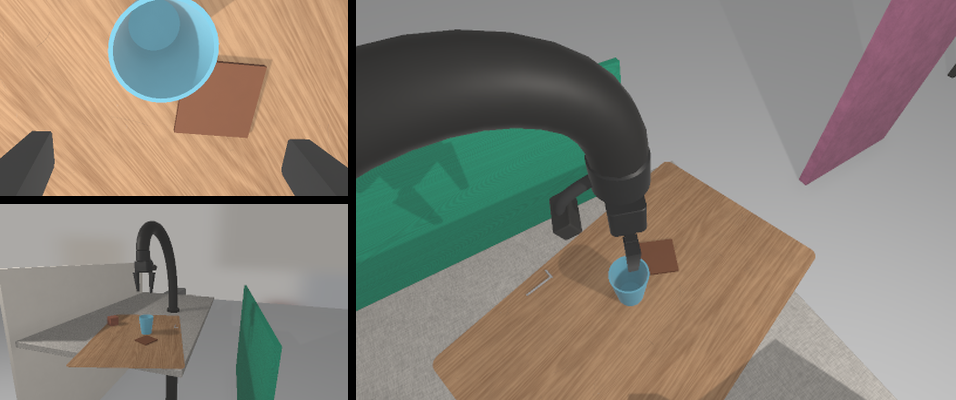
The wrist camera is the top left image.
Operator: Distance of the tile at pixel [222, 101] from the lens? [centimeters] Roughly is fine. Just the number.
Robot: 33
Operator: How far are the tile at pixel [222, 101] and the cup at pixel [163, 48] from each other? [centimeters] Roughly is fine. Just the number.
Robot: 8
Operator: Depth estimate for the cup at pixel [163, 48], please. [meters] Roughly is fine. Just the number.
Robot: 0.31
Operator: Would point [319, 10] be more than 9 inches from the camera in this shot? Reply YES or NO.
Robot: YES
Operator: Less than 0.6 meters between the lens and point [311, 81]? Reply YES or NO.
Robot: YES
